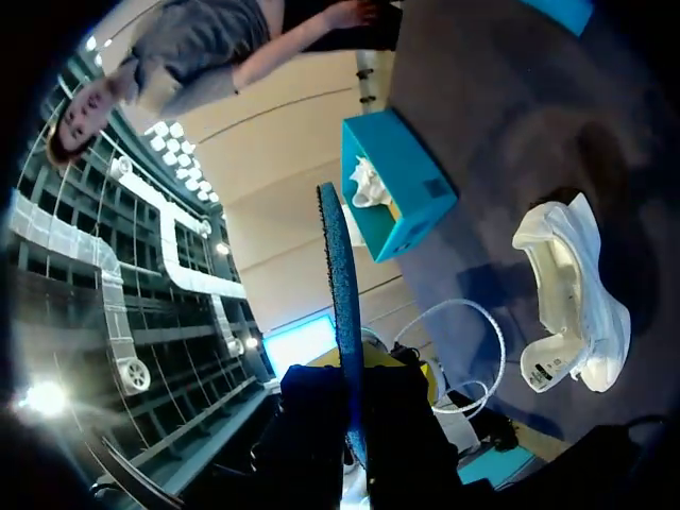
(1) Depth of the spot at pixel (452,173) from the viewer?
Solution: ~0.407 m
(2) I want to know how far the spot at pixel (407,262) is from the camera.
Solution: ~0.857 m
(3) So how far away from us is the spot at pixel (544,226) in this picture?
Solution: ~0.166 m
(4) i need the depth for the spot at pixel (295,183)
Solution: ~2.203 m
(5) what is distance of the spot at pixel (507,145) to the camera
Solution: ~0.246 m
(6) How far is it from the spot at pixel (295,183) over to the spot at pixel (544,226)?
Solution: ~2.331 m
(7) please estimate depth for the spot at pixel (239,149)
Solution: ~1.754 m
